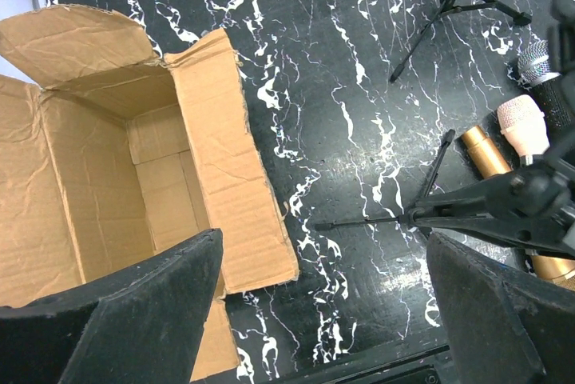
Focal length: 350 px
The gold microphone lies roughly 0.374 m from the fingertips.
